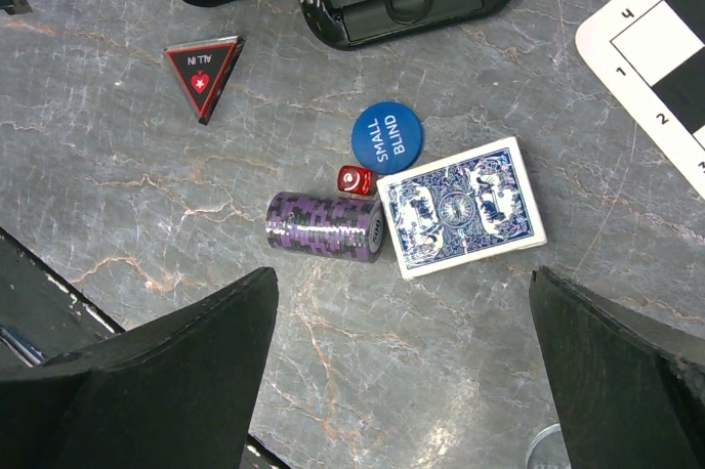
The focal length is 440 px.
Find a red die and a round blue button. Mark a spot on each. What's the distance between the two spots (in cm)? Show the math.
Red die: at (356, 180), depth ≈ 28.7 cm
Round blue button: at (386, 136), depth ≈ 29.5 cm
Difference across the image ≈ 3.6 cm
Depth difference = 29.5 − 28.7 = 0.8 cm
Straight-line distance = √(difference across the image² + depth difference²) = √(3.6² + 0.8²) = 3.7 cm
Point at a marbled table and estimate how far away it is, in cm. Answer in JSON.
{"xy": [109, 203], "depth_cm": 35.0}
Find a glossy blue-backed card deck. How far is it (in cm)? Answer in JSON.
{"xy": [460, 206], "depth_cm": 26.9}
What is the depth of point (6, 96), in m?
0.375
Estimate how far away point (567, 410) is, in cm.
11.4
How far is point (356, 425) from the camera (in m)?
0.302
